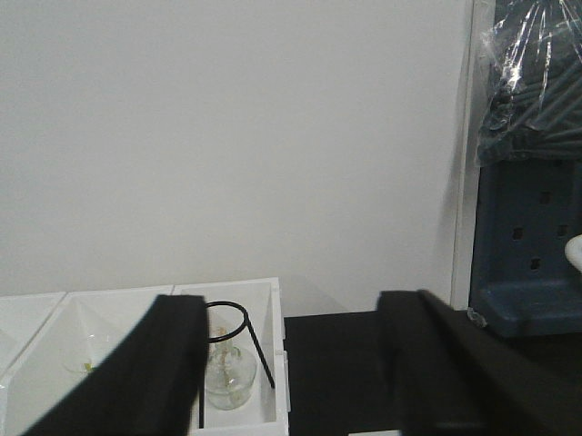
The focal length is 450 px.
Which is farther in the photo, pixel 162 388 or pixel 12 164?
pixel 12 164

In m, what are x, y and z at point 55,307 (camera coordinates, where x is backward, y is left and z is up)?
(-0.645, 0.336, -0.143)

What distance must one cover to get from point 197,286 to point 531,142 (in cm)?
50.3

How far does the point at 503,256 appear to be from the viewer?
0.719 meters

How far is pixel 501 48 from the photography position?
1.933 ft

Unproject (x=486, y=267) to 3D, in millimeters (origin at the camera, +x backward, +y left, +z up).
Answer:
(-722, -315, -96)

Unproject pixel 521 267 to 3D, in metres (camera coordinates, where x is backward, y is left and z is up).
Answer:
(-0.727, -0.374, -0.097)

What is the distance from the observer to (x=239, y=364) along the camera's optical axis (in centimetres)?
58.7

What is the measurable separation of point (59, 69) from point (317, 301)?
53.0cm

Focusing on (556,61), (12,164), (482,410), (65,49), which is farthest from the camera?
(12,164)

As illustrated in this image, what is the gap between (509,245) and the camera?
712mm

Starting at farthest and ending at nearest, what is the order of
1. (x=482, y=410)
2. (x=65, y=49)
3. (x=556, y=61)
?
(x=65, y=49), (x=556, y=61), (x=482, y=410)

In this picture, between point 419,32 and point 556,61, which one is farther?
point 419,32

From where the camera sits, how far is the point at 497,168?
665 mm

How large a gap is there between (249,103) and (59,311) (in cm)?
39.8

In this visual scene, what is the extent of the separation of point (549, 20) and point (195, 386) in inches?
26.09

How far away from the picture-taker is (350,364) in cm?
65.5

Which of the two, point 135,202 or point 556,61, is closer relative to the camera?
point 556,61

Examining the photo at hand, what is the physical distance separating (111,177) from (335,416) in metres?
0.463

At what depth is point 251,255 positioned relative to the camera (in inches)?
28.86

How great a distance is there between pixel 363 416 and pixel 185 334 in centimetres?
53.8

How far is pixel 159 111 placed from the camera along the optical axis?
25.56 inches

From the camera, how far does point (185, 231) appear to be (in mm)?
713
